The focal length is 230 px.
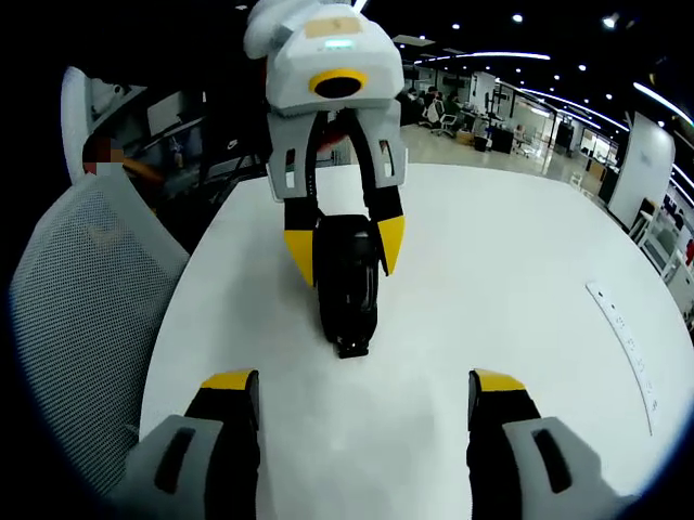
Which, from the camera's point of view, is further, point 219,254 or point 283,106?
point 219,254

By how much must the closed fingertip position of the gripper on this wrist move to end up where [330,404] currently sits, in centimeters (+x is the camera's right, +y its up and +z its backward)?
(-2.3, -4.1, -2.2)

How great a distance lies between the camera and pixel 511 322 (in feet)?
0.629

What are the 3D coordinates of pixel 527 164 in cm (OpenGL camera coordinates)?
(349.4, 208.6, -337.4)

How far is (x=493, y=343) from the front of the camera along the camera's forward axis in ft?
0.581

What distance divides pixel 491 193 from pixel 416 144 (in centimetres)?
371.7

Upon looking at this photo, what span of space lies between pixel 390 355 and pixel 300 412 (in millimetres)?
85

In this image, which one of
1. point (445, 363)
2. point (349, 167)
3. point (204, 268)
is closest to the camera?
point (445, 363)

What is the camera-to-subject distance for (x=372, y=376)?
0.165 m

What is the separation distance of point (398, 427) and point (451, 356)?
7.5 centimetres

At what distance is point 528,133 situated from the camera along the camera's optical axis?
144.67 inches

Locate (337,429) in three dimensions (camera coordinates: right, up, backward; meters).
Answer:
(-0.013, -0.116, -0.133)

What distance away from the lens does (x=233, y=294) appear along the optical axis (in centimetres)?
22.7

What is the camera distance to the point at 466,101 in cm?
410.9

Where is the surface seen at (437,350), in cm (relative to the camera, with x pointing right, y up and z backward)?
(7.0, -7.2, -17.8)

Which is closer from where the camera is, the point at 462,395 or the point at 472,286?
the point at 462,395

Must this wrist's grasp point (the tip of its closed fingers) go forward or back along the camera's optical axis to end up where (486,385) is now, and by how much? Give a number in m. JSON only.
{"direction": "back", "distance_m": 0.055}

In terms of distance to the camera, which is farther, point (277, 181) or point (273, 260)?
point (273, 260)

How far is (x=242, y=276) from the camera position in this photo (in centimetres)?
24.6

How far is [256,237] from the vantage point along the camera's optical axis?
30.2cm

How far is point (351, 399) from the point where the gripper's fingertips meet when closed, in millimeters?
46

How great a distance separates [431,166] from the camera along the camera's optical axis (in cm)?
51.3

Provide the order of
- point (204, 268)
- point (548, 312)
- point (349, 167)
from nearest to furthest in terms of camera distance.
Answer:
point (548, 312) → point (204, 268) → point (349, 167)

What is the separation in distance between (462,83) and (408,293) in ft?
21.184

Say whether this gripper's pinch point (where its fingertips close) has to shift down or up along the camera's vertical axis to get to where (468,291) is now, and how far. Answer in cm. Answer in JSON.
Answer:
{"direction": "up", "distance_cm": 3.4}

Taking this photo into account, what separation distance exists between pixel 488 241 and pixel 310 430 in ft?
1.027

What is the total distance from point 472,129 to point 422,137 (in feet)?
3.645
